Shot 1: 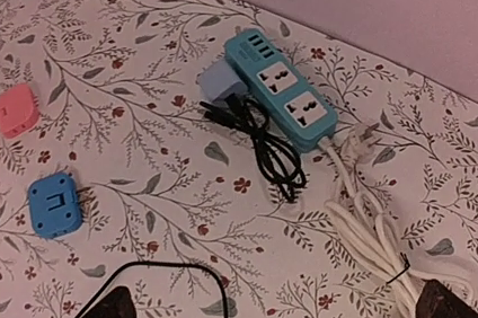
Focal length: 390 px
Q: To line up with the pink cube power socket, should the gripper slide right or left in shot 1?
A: Left
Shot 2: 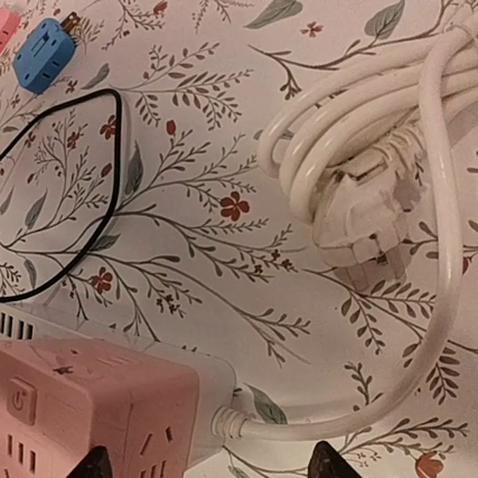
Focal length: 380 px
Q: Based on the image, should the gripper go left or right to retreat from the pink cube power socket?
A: Right
